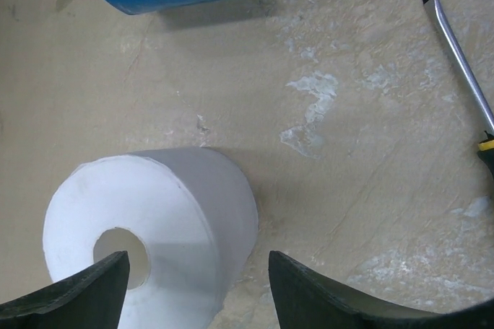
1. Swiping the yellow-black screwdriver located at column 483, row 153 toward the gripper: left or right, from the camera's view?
Left.
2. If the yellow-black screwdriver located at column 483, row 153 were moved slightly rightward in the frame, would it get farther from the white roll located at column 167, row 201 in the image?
Yes.
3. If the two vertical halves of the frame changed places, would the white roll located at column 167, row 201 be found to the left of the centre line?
No.
